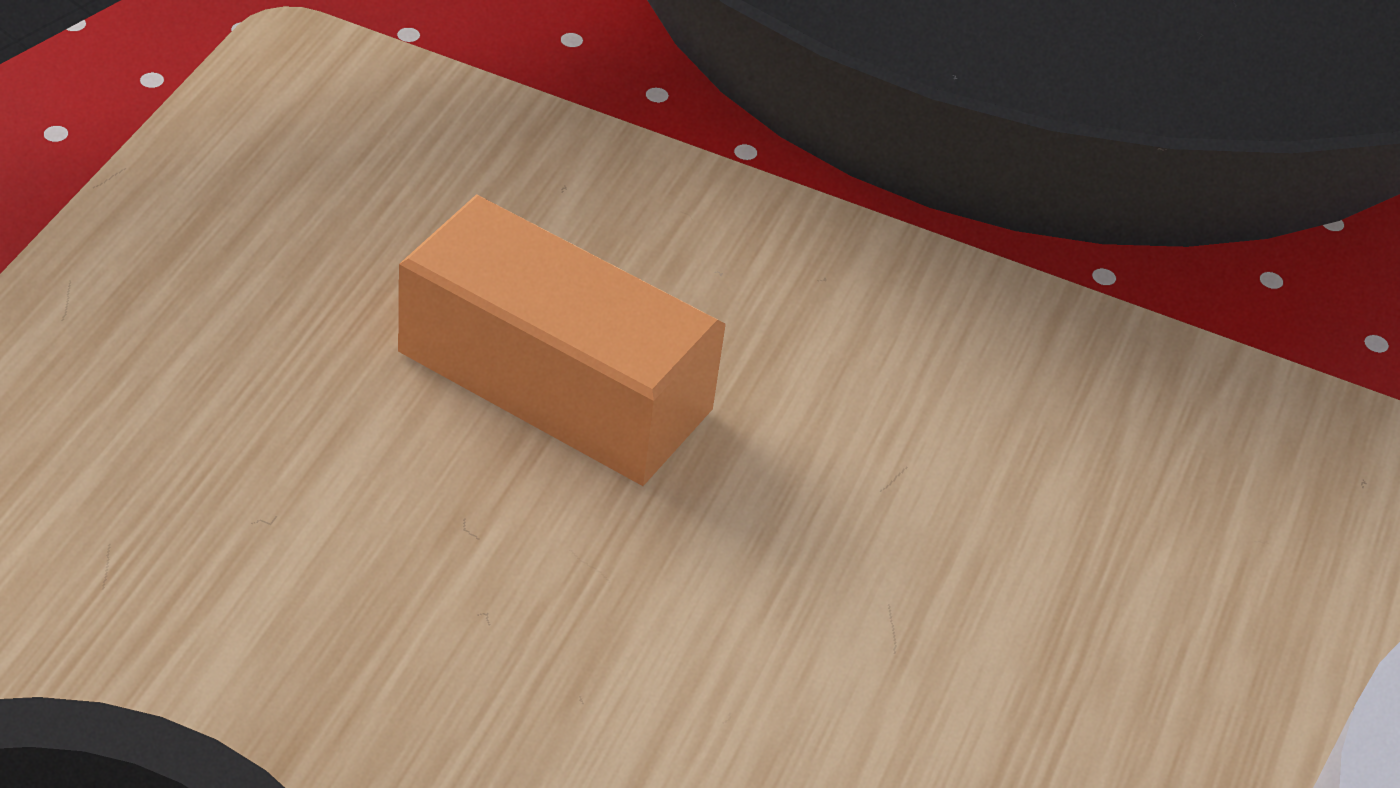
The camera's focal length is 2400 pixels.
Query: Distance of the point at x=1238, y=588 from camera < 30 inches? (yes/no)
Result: Yes.
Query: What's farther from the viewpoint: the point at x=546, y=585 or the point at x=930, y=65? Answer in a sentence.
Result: Comparing the point at x=930, y=65 and the point at x=546, y=585, the more distant object is the point at x=930, y=65.
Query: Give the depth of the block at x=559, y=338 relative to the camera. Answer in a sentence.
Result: The block at x=559, y=338 lies at roughly 15.4 inches from the camera.
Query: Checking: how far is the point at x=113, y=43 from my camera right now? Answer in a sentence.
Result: The z-distance from the camera to the point at x=113, y=43 is 18.4 inches.
